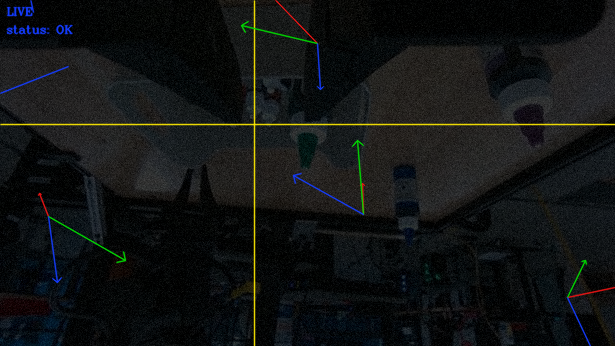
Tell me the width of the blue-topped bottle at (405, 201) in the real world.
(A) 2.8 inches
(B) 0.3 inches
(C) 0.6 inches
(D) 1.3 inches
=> D
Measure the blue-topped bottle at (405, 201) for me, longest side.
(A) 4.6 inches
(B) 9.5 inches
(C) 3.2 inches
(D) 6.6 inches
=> A
